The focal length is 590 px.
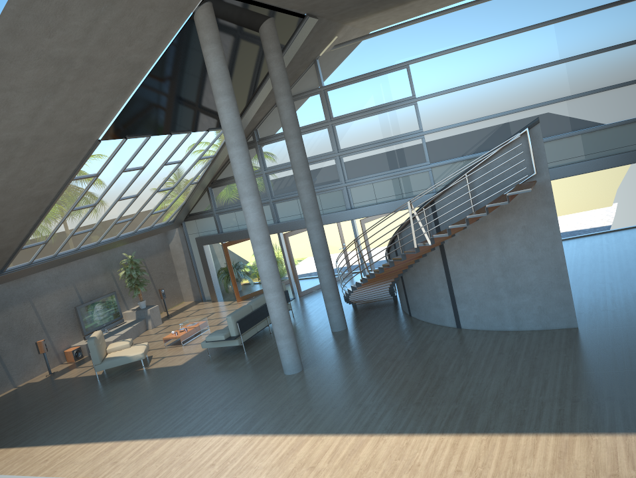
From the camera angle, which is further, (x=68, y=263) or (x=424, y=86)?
(x=68, y=263)

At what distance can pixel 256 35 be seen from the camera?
12647 mm

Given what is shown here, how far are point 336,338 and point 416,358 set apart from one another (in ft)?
8.66

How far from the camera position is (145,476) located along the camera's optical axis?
844cm

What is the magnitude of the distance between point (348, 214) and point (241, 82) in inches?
188

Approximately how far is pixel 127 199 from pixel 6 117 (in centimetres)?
622

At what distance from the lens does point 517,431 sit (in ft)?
23.9

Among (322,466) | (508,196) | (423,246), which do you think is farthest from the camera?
(423,246)

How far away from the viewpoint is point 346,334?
12.9 m

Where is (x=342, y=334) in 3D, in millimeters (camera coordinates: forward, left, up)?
(12969, -548, -2091)

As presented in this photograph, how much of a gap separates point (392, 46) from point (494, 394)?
10.1 m

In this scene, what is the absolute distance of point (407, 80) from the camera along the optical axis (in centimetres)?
1548

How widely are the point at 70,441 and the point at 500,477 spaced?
7.67 metres

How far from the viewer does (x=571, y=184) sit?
91.0ft

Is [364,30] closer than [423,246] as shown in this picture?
No

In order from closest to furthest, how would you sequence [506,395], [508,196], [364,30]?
[506,395]
[508,196]
[364,30]

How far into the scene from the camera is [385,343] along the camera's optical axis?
11.7 metres

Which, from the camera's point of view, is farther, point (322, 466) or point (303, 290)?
point (303, 290)

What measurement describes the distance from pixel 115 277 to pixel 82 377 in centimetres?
480

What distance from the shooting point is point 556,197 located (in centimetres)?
2492

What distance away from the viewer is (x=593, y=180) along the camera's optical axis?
27.4m

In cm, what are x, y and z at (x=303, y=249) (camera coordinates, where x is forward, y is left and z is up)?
(1782, 45, -32)

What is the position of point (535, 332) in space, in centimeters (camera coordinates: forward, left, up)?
(1037, -381, -164)
